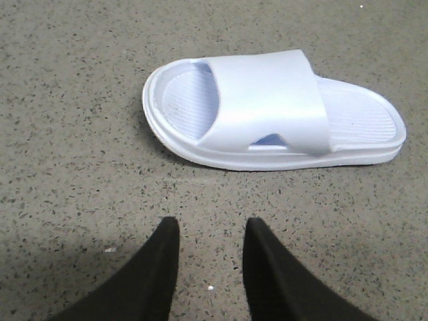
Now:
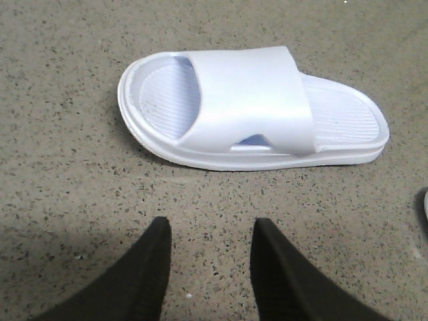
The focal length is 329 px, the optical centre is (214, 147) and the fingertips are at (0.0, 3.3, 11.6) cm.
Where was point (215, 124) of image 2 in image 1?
[232, 124]
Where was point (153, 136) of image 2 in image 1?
[175, 136]
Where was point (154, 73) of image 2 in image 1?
[175, 79]
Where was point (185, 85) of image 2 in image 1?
[204, 89]
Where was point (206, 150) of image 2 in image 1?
[224, 150]
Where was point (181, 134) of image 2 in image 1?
[201, 135]
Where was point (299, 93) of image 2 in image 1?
[314, 95]
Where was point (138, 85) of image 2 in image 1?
[161, 90]
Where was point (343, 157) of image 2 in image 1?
[359, 157]
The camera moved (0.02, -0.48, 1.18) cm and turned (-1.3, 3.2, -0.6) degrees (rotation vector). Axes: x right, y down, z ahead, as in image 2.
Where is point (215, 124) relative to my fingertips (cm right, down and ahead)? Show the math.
In image 1: (232, 124)
Lens distortion: small
Corrected for the turn = (232, 124) rotated by (1.3, -3.2, 0.6) degrees = (214, 117)
Parallax in y = 117 - 124 = -7 px, too small to triangulate
Depth ≈ 20.9 cm
Right of the camera = (x - centre x) * depth / focal length = (215 - 214) * 20.9 / 329 = 0.1 cm
Down from the camera = (y - centre y) * depth / focal length = (124 - 147) * 20.9 / 329 = -1.5 cm
From the fingertips = (right, down, depth) - fingertips = (0.1, -1.5, 20.9) - (0.0, 3.3, 11.6) = (0.1, -4.8, 9.3) cm
Between the fingers? no
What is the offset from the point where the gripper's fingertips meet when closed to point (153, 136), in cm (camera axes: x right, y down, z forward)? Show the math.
In image 1: (175, 136)
Lens distortion: small
Corrected for the turn = (175, 136) rotated by (1.3, -3.2, 0.6) degrees = (156, 128)
Parallax in y = 128 - 136 = -8 px, too small to triangulate
Depth ≈ 20.2 cm
Right of the camera = (x - centre x) * depth / focal length = (153 - 214) * 20.2 / 329 = -3.7 cm
Down from the camera = (y - centre y) * depth / focal length = (136 - 147) * 20.2 / 329 = -0.7 cm
From the fingertips = (right, down, depth) - fingertips = (-3.7, -0.7, 20.2) - (0.0, 3.3, 11.6) = (-3.7, -4.0, 8.6) cm
Between the fingers? no
